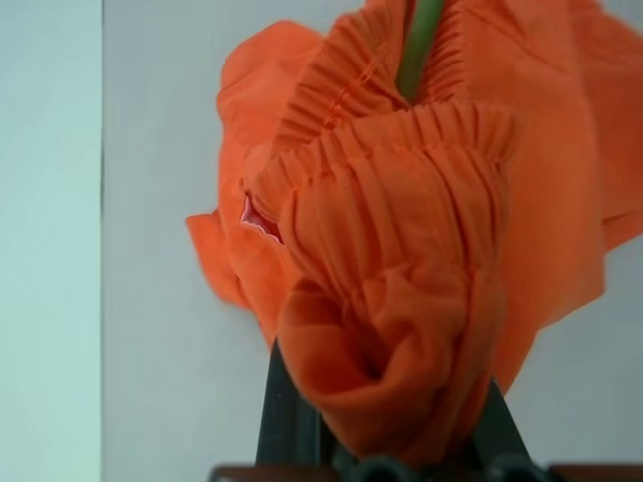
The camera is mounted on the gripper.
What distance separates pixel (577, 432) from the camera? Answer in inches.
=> 7.7 inches, roughly.
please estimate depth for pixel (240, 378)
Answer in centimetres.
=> Maybe 25.8 centimetres.
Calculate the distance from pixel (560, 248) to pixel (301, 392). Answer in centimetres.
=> They're about 12.1 centimetres apart.
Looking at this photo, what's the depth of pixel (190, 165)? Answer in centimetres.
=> 31.2 centimetres from the camera.
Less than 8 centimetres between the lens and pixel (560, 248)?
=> no
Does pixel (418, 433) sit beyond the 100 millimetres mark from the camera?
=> no
